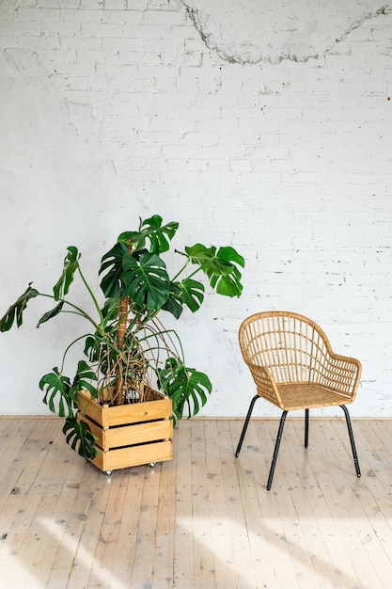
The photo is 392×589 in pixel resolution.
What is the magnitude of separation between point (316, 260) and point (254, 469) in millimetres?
1314

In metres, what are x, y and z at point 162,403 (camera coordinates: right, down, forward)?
(-0.16, 0.50, 3.29)

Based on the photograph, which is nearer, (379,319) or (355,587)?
(355,587)

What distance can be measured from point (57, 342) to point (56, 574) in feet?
5.98

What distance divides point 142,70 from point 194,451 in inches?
81.5

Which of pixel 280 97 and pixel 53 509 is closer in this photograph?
pixel 53 509

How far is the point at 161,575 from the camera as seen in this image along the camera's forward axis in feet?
7.89

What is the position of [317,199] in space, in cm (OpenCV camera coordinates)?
(69, -54, 401)

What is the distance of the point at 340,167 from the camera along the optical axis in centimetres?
399

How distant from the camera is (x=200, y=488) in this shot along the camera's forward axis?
3119 millimetres

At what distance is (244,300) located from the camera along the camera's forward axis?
407 cm

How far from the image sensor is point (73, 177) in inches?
156

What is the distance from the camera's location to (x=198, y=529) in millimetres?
2740

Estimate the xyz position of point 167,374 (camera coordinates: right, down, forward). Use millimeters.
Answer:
(-136, 388, 3412)

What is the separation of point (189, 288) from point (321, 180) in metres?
1.09

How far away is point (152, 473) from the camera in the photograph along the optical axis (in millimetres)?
3277

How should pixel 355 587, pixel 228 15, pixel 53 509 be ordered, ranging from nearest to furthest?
pixel 355 587, pixel 53 509, pixel 228 15

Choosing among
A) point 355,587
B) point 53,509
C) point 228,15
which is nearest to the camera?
point 355,587

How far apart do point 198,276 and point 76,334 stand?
0.78 meters

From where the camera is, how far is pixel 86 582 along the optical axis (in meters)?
2.35

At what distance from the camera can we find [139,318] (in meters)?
3.42

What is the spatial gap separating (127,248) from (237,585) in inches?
59.4

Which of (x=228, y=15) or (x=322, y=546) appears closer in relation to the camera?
(x=322, y=546)
